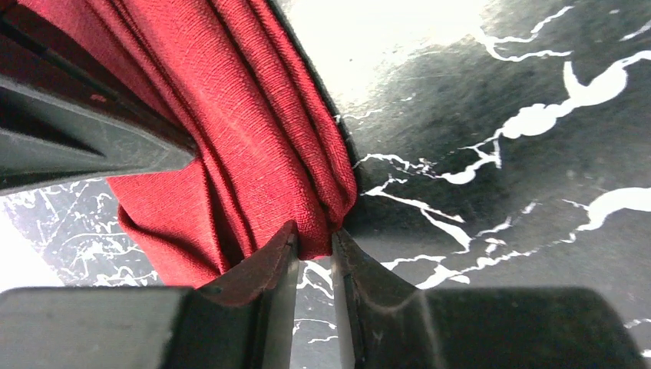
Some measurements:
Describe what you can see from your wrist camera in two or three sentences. A piece of red fabric with several folds lies on a glossy black surface with white marble-like veins. Two dark gripper fingers at the bottom of the view meet at a corner of the fabric, and another dark, pointed object reaches over it from the left.
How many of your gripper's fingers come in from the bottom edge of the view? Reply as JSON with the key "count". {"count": 2}
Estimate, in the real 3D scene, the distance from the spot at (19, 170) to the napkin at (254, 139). Roughly 95 mm.
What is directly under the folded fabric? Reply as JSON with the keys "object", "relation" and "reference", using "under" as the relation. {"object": "black surface with white veins", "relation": "under", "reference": "folded fabric"}
